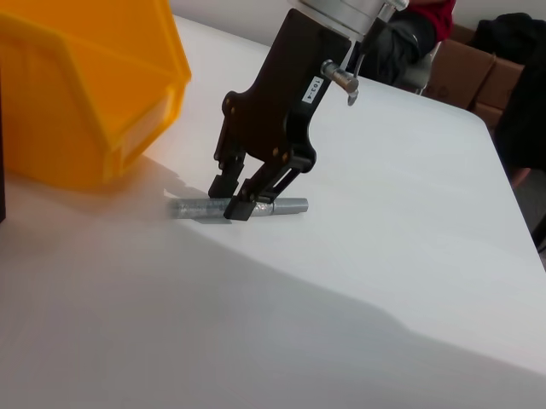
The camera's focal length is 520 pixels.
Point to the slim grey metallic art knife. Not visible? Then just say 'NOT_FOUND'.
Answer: (201, 208)
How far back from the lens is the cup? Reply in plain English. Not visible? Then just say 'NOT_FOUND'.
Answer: NOT_FOUND
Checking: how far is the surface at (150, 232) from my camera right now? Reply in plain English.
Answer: Maybe 35.8 centimeters.
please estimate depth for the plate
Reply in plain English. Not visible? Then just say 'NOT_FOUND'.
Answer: NOT_FOUND
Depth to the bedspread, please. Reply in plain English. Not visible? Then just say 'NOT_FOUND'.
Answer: NOT_FOUND
